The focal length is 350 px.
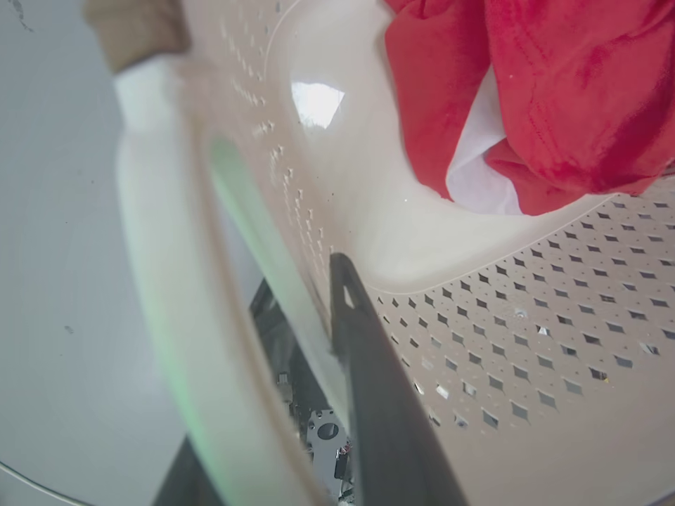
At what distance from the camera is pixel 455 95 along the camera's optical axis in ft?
0.633

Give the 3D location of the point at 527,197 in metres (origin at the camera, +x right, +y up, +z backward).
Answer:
(0.125, 0.037, -0.231)

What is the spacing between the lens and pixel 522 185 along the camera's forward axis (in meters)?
0.225

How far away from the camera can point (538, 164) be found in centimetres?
19.0

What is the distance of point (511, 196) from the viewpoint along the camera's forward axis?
235 mm

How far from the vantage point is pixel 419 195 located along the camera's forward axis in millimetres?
249

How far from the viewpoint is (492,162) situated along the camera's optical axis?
0.218m

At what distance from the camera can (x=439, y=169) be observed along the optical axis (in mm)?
219

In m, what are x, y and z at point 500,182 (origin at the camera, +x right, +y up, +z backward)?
(0.107, 0.046, -0.229)

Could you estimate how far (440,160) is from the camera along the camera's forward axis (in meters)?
0.215

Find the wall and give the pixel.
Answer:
(541, 338)
